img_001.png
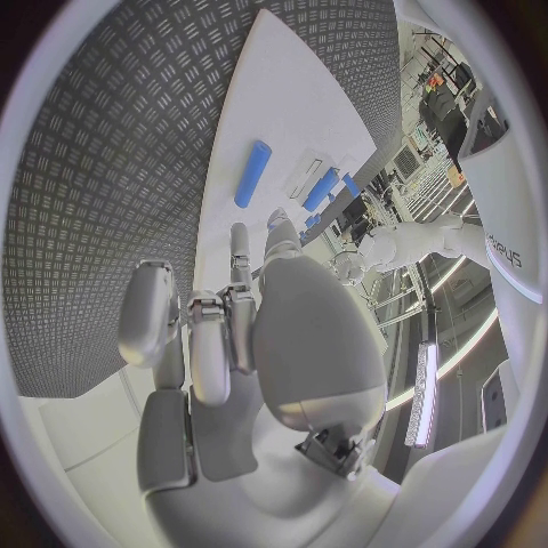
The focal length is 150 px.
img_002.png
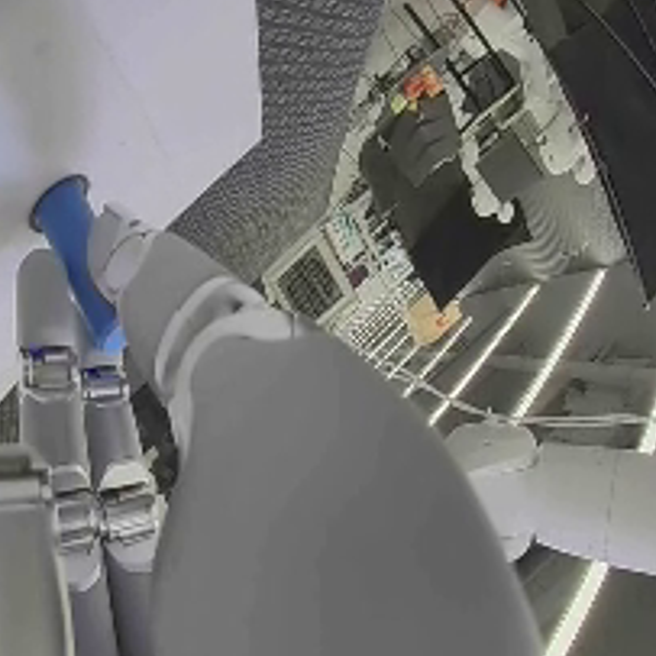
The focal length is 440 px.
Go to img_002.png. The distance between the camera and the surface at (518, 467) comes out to 42.5 cm.
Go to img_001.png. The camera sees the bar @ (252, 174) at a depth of 11.0 cm.
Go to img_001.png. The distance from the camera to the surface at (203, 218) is 13.6 cm.
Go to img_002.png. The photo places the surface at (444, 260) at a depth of 290.4 cm.
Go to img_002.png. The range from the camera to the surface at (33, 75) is 7.5 cm.
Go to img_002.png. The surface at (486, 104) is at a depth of 220.5 cm.
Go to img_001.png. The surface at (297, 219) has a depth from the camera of 31.8 cm.
